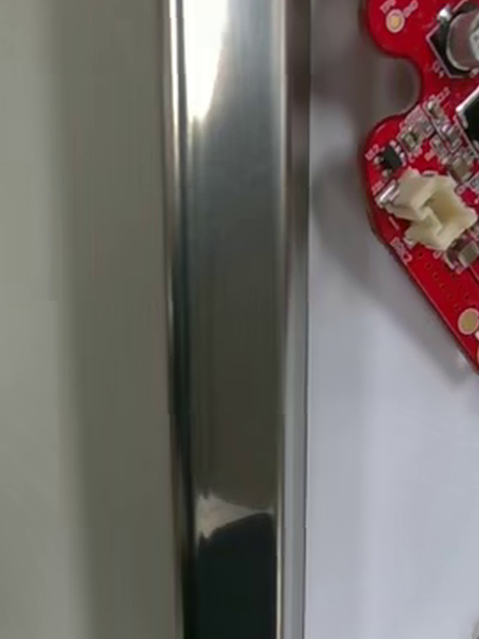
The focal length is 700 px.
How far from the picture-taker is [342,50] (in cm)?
9.4

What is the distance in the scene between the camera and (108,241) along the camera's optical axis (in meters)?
0.09

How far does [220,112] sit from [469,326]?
4.9 cm

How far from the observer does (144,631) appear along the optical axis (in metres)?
0.10

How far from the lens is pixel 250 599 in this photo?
0.236 ft

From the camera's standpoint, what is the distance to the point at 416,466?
10.4cm

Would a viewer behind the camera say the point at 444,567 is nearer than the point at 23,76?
No

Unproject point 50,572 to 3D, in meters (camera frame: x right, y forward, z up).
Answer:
(-0.027, 0.094, -0.036)

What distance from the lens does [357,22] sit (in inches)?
3.69

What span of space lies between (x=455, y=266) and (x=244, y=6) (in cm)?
4.5

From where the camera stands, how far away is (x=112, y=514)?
9.5cm

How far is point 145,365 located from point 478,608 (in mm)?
69

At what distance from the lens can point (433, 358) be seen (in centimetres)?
10.3

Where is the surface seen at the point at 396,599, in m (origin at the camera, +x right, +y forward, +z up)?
(0.025, 0.106, -0.044)

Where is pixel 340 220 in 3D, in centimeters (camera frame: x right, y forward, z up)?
(1.4, 9.6, 1.3)

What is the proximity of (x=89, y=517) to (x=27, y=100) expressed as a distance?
5.4cm

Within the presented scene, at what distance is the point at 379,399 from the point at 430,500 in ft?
0.06

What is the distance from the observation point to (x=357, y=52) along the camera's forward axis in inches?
3.71
